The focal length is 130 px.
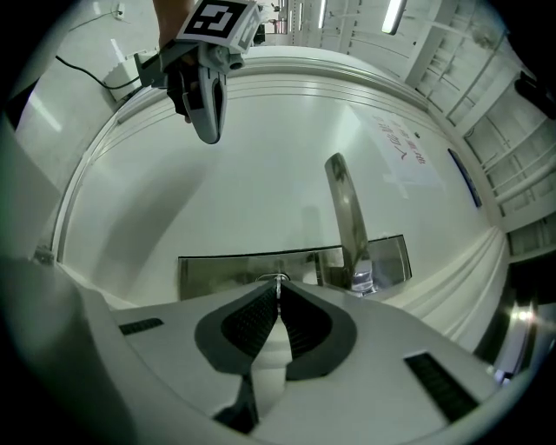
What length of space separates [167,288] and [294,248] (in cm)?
19.4

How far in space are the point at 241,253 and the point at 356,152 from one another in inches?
11.03

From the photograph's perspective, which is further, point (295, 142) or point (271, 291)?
point (295, 142)

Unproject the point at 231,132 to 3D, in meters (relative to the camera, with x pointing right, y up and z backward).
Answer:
(-0.102, 0.184, -0.240)

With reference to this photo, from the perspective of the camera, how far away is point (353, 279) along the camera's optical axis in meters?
0.099

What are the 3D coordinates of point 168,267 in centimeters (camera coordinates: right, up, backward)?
(-16.4, -7.1, -15.3)

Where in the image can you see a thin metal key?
(279, 279)

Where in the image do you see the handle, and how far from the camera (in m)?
(345, 217), 0.113 m

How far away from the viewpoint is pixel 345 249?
11.1cm

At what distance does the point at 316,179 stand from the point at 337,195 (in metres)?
0.090

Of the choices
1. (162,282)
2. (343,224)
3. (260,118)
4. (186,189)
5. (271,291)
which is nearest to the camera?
(271,291)

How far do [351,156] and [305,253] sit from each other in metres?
0.205

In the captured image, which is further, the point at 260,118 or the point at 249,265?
the point at 260,118

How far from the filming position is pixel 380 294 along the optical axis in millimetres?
140

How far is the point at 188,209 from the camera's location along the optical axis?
183 mm

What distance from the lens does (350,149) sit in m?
0.229

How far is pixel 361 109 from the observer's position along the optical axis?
29.8cm

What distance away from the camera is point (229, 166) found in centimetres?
20.9

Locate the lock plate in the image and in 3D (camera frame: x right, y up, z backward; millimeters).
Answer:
(227, 268), at (-65, -61, -151)

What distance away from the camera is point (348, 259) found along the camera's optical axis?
0.106m
